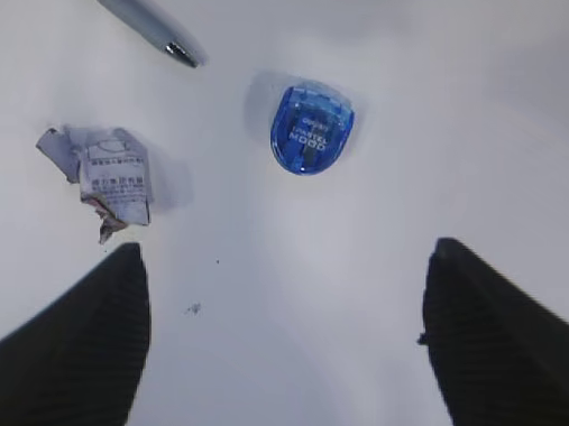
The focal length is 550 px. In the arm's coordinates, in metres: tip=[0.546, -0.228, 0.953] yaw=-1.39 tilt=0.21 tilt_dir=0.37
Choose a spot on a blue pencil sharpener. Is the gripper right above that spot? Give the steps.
Blue pencil sharpener: pixel (312, 126)
Going straight down, the gripper lands at: (289, 127)
Error right in the image ≈ 0.011 m
Error up in the image ≈ 0.001 m
Image right, in the arm's axes = (cos(yaw), sin(yaw)) = (cos(-1.39), sin(-1.39)) = (0.180, -0.984)
Image up, in the arm's axes = (-sin(yaw), cos(yaw)) = (0.984, 0.180)
Move = error right × image right + error up × image up = 0.011 × (0.180, -0.984) + 0.001 × (0.984, 0.180) = (0.003, -0.011) m
Goal = tip + move = (0.546, -0.228) + (0.003, -0.011) = (0.549, -0.239) m
Length of the move = √(0.003² + (-0.011)²) = 0.011 m
Lined up (within 0.02 m)? 0.011 < 0.02, so yes
